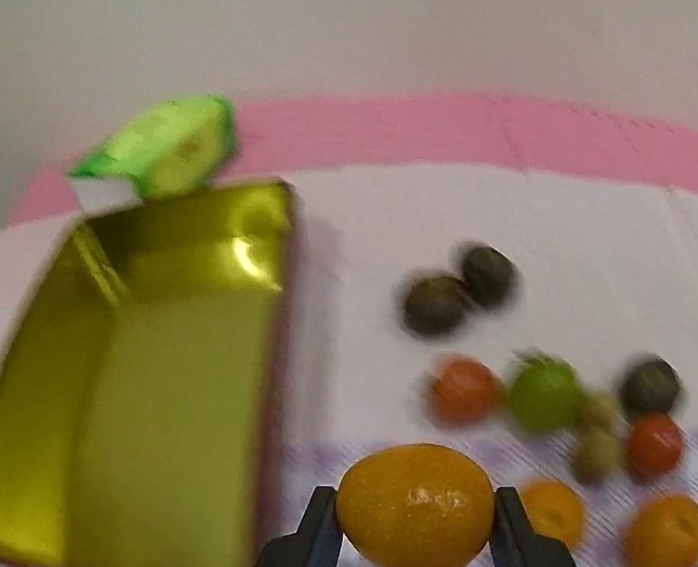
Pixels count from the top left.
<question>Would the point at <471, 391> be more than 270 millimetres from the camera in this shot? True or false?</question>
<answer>false</answer>
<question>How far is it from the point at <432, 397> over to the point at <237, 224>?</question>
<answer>185 millimetres</answer>
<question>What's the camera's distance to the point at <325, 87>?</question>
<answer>478 millimetres</answer>
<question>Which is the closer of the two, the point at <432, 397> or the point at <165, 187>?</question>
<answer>the point at <432, 397></answer>
